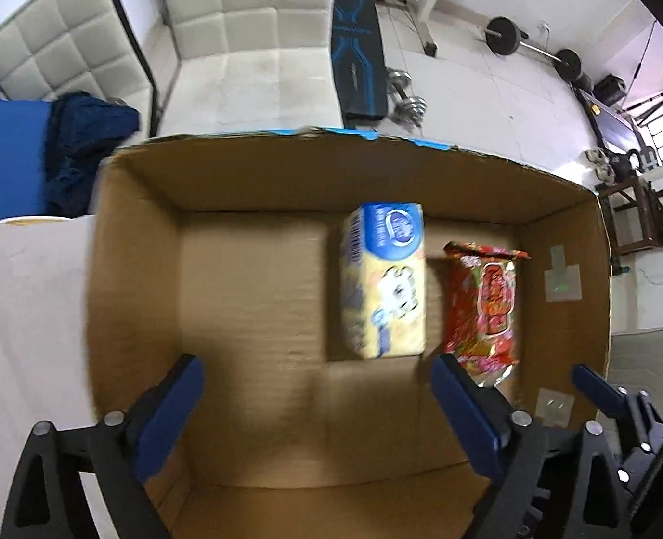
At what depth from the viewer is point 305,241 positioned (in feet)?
0.727

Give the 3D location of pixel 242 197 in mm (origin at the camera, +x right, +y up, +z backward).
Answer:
(-59, 48, -187)

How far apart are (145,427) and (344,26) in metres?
1.310

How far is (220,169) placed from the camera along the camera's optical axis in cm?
14.5

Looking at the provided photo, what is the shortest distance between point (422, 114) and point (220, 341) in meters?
1.109

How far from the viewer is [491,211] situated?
215mm

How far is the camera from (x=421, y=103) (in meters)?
0.963

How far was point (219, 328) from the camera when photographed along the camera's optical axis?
207 millimetres

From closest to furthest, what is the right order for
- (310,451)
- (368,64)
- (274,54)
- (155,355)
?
1. (155,355)
2. (310,451)
3. (274,54)
4. (368,64)

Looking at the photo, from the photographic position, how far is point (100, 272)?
0.363ft

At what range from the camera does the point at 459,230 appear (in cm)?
23.9

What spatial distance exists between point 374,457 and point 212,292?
0.190 meters

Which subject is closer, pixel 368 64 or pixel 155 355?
pixel 155 355

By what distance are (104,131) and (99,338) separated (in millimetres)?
593

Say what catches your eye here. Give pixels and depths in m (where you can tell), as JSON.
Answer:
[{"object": "open cardboard box", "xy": [135, 253], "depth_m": 0.143}, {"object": "white cloth", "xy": [10, 310]}]

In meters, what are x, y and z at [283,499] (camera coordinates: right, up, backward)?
(-0.034, -0.182, -0.180)

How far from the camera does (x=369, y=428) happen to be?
0.215m
